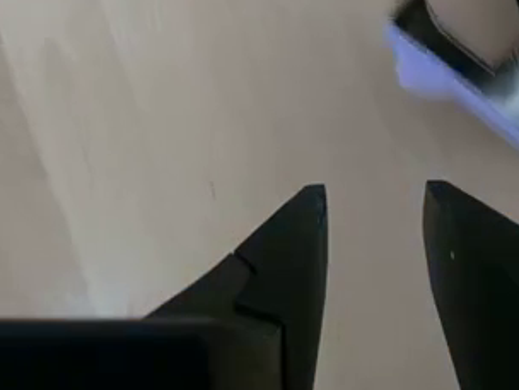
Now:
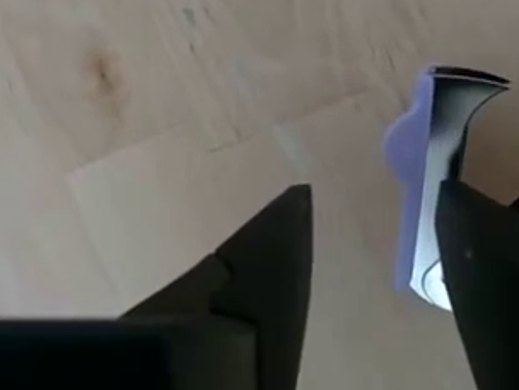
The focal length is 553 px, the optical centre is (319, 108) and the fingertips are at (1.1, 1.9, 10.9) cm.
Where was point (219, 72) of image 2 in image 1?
out of view
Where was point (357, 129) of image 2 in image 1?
out of view
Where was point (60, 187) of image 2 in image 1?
[92, 2]
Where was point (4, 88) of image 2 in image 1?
out of view
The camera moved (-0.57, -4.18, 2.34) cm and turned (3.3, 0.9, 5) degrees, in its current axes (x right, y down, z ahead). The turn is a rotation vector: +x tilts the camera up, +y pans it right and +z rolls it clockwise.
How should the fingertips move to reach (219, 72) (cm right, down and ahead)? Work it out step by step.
Match in image 1: out of view, so can't triangulate
Estimated depth: about 14.3 cm
Right of the camera = (x - centre x) * depth / focal length = (219 - 319) * 14.3 / 553 = -2.6 cm
Down from the camera = (y - centre y) * depth / focal length = (72 - 108) * 14.3 / 553 = -0.9 cm
Offset = (right, down, depth) - fingertips = (-2.6, -0.9, 14.3) - (1.1, 1.9, 10.9) = (-3.7, -2.8, 3.4) cm
If I closed now, would that point be between the fingertips? no
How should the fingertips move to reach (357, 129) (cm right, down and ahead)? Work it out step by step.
Match in image 1: out of view, so can't triangulate
Estimated depth: about 13.4 cm
Right of the camera = (x - centre x) * depth / focal length = (357 - 319) * 13.4 / 553 = 0.9 cm
Down from the camera = (y - centre y) * depth / focal length = (129 - 108) * 13.4 / 553 = 0.5 cm
Offset = (right, down, depth) - fingertips = (0.9, 0.5, 13.4) - (1.1, 1.9, 10.9) = (-0.2, -1.4, 2.5) cm
If I closed now, would that point be between the fingertips? no
